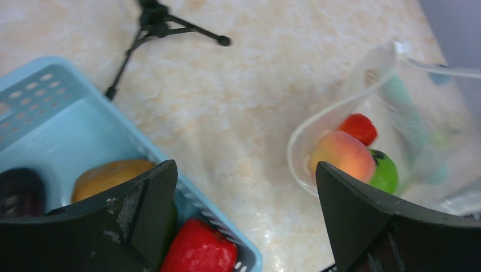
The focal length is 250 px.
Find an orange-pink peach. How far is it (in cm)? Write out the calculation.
Position in the image: (340, 150)
Opposite edges: (314, 151), (373, 159)
Size in pixels = √((373 − 314)² + (159 − 151)²) = 60 px
Physical size ≈ 6.9 cm
Distance from the camera = focal length × physical size / size in pixels = 250 × 6.9 / 60 = 28.8 cm
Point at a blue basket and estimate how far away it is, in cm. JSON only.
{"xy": [67, 132], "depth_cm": 29.0}
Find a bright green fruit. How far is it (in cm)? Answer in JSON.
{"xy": [383, 181], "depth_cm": 32.3}
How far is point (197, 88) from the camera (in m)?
0.355
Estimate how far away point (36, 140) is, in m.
0.278
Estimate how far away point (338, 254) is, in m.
0.111
